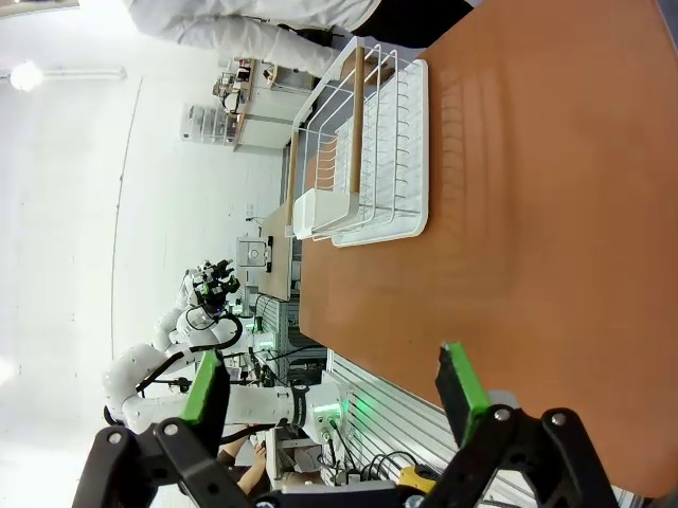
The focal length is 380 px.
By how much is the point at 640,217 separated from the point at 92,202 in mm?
5785

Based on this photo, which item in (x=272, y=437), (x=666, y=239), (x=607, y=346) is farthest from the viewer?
(x=272, y=437)

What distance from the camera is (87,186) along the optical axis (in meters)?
4.58

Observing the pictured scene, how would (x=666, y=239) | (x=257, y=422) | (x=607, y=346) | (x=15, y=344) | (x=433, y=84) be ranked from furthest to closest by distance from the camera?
1. (x=15, y=344)
2. (x=257, y=422)
3. (x=433, y=84)
4. (x=607, y=346)
5. (x=666, y=239)

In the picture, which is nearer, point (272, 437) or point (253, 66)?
point (272, 437)

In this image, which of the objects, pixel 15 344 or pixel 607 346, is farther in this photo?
pixel 15 344

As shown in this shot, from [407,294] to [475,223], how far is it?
202mm

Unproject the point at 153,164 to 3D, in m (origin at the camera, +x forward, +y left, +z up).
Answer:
(4.919, 2.662, 1.384)

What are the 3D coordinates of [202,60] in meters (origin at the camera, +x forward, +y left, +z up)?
(4.780, 1.975, 2.902)

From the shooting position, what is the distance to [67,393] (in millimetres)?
4236

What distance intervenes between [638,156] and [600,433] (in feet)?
0.86

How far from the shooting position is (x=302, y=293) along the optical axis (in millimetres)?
1298

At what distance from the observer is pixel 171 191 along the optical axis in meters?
5.01

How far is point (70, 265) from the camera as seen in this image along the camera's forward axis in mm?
4440

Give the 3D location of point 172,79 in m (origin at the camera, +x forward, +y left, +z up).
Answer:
(5.035, 2.563, 2.782)

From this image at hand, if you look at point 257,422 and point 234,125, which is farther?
point 234,125

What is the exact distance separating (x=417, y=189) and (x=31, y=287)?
576.2 cm

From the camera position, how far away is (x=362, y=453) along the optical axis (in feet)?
3.06

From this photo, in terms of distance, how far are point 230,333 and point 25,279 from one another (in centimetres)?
495.5

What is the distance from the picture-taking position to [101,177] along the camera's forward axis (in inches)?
183.13

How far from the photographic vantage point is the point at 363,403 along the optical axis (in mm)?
972

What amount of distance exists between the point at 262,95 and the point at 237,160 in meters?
1.35

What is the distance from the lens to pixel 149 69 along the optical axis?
4.77 meters
